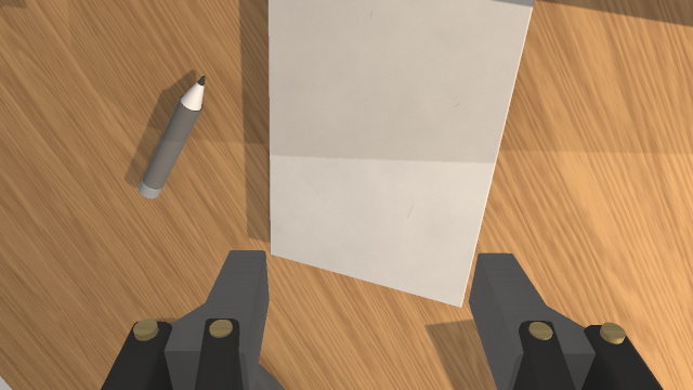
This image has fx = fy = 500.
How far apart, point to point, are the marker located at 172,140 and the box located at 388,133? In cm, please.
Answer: ~18.0 centimeters
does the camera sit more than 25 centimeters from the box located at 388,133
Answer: yes
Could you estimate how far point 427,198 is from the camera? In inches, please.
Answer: Around 13.3 inches.
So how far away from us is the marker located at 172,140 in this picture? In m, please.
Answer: 0.396 meters, roughly.
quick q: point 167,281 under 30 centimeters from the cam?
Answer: no
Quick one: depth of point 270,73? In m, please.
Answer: About 0.337 meters.
